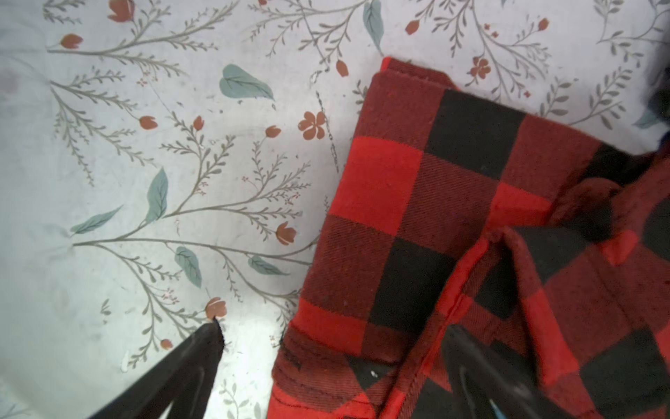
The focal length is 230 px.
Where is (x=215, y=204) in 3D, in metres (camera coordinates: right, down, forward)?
(-0.066, 0.000, 0.132)

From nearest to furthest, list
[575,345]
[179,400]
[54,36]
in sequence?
[179,400] < [575,345] < [54,36]

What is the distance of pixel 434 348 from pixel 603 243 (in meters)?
0.096

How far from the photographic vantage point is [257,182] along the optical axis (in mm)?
134

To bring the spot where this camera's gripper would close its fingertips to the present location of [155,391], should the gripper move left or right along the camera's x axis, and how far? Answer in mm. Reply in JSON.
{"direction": "left", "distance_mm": 48}

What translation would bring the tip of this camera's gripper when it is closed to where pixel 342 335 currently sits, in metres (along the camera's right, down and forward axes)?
(0.004, 0.008, 0.017)

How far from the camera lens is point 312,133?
137 millimetres

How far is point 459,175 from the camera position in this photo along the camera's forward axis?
11.9 cm

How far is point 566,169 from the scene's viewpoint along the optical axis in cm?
12.1

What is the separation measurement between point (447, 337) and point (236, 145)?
0.136 m

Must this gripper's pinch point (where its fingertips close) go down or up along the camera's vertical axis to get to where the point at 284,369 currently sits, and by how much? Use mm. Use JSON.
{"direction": "down", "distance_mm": 20}

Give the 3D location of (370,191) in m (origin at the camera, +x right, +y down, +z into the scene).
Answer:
(0.019, -0.006, 0.118)

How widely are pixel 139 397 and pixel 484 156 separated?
0.518ft

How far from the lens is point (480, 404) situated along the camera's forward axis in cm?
8.0

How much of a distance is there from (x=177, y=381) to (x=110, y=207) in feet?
0.352

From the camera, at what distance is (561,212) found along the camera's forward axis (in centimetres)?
12.1

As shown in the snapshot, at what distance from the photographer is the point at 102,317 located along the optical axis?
0.412 ft

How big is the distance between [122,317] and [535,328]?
0.205 metres

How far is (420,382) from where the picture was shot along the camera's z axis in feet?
0.353

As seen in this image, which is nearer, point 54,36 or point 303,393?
point 303,393

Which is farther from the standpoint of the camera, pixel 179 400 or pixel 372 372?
pixel 372 372

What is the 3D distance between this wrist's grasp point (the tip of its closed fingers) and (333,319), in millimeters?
17

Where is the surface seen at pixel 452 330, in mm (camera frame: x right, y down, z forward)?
(47, 46, 91)

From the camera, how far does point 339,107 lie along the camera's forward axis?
0.138 m

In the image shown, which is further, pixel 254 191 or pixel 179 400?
pixel 254 191

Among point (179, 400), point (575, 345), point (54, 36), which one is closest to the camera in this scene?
point (179, 400)

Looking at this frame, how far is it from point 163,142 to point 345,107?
10.6 cm
